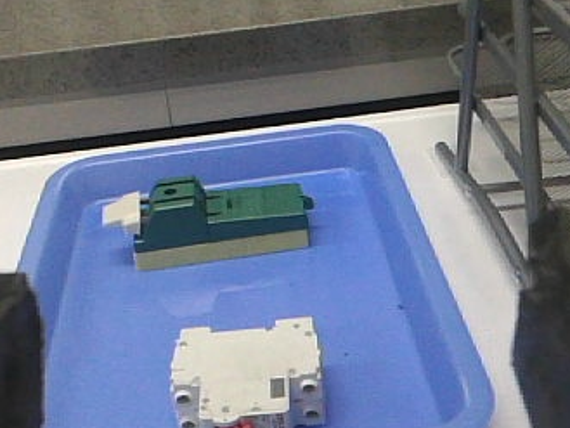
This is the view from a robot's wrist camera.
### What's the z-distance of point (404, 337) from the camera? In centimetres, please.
50.1cm

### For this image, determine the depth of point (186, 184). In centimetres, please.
58.1cm

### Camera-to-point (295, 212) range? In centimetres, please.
57.1cm

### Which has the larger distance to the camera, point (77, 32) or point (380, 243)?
Point (77, 32)

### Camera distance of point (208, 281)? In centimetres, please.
56.5cm

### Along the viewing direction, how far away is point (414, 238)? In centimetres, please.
53.5cm

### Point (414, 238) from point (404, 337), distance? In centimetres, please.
6.6cm

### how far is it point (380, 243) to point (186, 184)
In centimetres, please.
13.8cm

